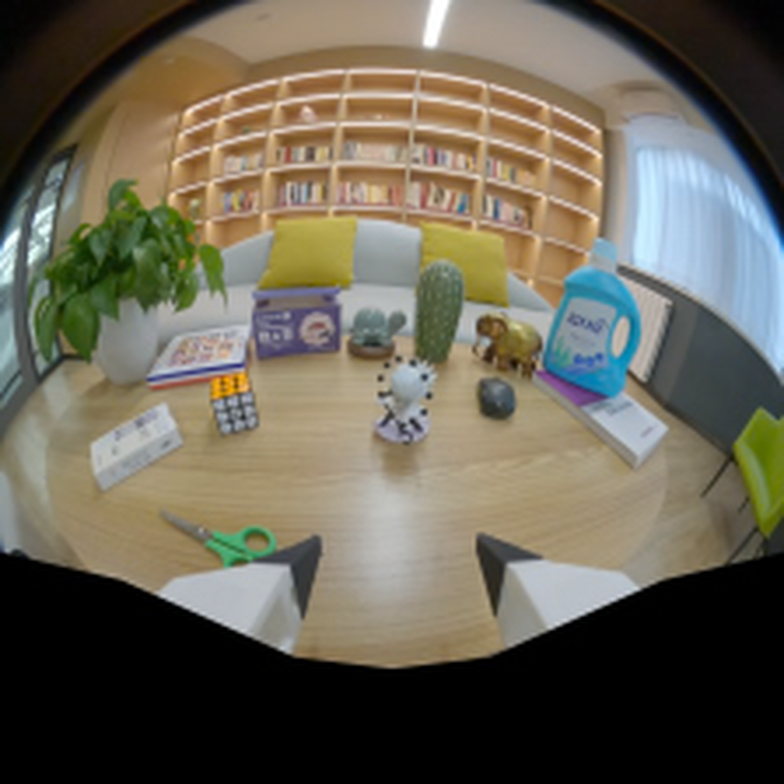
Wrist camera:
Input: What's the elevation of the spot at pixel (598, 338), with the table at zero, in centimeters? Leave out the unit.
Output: 12.0
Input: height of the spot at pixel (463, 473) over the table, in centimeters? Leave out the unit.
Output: 0.0
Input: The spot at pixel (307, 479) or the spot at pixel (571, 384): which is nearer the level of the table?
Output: spot at pixel (307, 479)
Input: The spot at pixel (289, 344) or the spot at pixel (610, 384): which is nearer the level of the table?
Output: spot at pixel (289, 344)
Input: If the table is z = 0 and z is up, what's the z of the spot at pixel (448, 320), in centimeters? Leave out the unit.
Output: 8.8
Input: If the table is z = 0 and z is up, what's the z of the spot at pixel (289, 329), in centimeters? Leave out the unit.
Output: 5.5
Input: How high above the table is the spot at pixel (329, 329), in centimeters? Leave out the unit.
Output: 4.9
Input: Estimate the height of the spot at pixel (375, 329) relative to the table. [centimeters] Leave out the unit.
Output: 5.5
